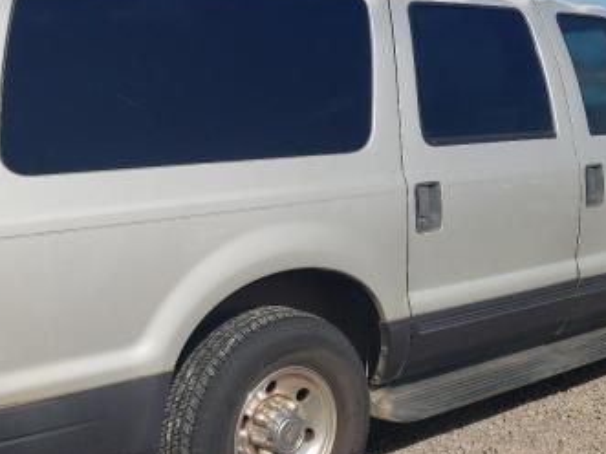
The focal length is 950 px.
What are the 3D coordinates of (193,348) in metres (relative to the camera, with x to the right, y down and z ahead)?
(-0.38, 0.42, 3.23)

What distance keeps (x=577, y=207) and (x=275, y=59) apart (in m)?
1.69

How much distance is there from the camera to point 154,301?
117 inches

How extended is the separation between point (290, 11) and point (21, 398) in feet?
5.54

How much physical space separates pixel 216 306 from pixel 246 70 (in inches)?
32.3

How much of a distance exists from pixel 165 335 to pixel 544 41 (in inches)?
93.1

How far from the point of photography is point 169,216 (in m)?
2.96

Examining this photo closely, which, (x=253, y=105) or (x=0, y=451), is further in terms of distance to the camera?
(x=253, y=105)

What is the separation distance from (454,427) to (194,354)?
5.90ft

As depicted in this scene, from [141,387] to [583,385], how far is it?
9.55 feet

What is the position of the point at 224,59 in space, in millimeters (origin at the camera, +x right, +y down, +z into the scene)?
(-270, -570, 3246)

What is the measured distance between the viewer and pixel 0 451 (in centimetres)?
272

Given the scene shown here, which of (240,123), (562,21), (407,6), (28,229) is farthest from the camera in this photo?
(562,21)

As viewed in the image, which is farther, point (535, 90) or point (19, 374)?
point (535, 90)

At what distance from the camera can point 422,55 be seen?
381 centimetres

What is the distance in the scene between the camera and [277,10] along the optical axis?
3.46 meters

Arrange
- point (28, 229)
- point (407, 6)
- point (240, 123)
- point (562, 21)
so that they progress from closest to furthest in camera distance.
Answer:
point (28, 229), point (240, 123), point (407, 6), point (562, 21)

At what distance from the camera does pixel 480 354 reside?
413 cm

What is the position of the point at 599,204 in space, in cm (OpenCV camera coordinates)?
(136, -10, 441)

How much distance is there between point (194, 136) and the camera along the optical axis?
10.2 ft

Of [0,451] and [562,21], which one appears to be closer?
[0,451]

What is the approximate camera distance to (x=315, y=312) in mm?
3693

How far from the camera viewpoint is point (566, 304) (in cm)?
437
